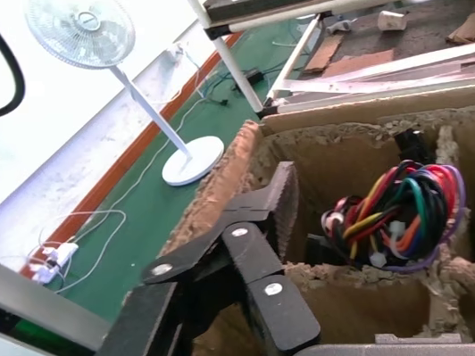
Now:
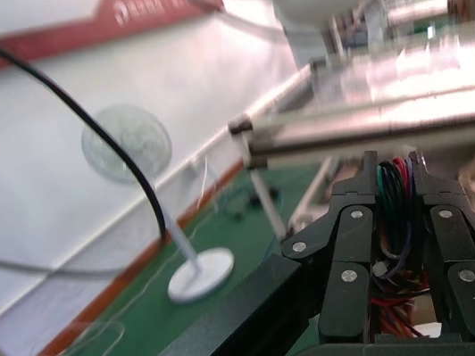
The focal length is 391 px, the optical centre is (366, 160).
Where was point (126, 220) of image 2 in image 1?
[108, 113]
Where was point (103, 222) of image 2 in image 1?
[83, 114]
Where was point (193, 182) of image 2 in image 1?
[173, 69]
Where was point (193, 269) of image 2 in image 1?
[184, 157]
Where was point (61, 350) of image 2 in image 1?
[69, 236]
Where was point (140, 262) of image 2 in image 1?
[132, 153]
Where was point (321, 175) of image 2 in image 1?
[301, 48]
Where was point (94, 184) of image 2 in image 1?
[63, 74]
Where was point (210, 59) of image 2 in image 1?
out of view
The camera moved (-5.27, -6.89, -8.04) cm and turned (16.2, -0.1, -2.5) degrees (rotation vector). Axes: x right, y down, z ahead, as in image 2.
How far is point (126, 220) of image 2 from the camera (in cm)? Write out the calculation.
In image 1: (108, 113)
Lens distortion: small
Corrected for the turn = (108, 113) rotated by (-16.2, 0.1, 2.5) degrees = (108, 213)
Disparity in x = 108 - 126 = -18 px
Pixels from centre = 108 - 366 = -258 px
Depth = (focal length * move right - pixels from centre * move ahead) / disparity = (391 * (-5.27) - (-258) * (-8.04)) / (-18) = (-2060.57 - 2074.32) / (-18) = -4134.89 / (-18) = 229.7 cm
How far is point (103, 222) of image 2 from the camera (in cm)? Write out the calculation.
In image 1: (83, 114)
Lens distortion: small
Corrected for the turn = (83, 114) rotated by (-16.2, 0.1, 2.5) degrees = (83, 213)
Disparity in x = 83 - 103 = -20 px
Pixels from centre = 83 - 366 = -283 px
Depth = (focal length * move right - pixels from centre * move ahead) / disparity = (391 * (-5.27) - (-283) * (-8.04)) / (-20) = (-2060.57 - 2275.32) / (-20) = -4335.89 / (-20) = 216.8 cm
